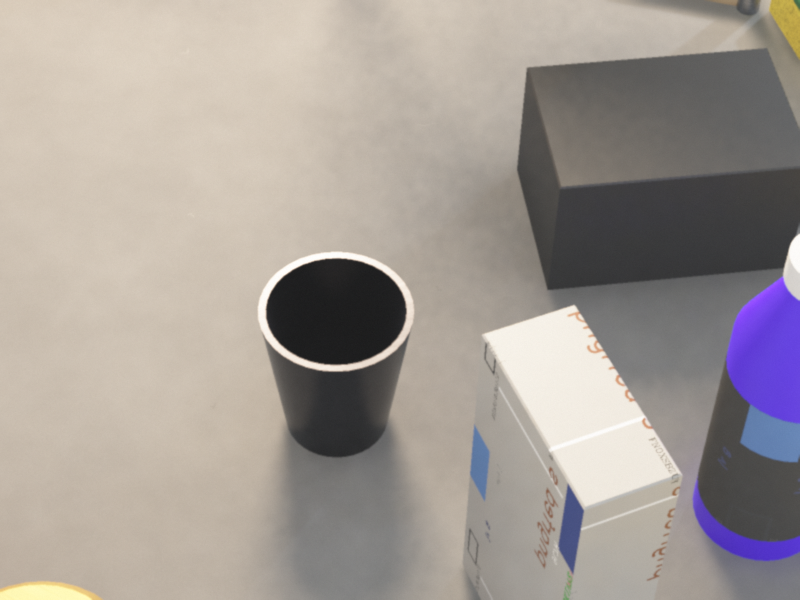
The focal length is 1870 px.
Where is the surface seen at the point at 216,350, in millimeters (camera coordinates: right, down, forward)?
(-87, 24, 885)

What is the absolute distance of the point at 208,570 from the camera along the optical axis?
80.6cm

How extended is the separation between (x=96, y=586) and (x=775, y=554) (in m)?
0.29

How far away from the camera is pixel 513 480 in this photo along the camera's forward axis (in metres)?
0.71

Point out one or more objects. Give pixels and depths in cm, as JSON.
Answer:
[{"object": "box", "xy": [563, 471], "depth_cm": 65.2}]

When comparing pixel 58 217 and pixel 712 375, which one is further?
pixel 58 217

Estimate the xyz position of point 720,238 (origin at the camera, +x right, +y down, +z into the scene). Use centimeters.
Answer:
(15.4, -3.0, 90.2)

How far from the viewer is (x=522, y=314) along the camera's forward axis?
2.966 feet

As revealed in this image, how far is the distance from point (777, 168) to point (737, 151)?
2.0cm

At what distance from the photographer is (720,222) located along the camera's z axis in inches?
35.16

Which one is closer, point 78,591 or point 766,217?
point 78,591

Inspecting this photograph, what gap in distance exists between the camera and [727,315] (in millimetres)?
906

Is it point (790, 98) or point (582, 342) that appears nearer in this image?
point (582, 342)

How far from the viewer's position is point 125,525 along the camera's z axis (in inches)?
32.29

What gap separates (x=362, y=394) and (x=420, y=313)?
10.8cm

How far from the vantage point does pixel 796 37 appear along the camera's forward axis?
102.3 centimetres

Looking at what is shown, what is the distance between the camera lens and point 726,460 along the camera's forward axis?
2.560 ft
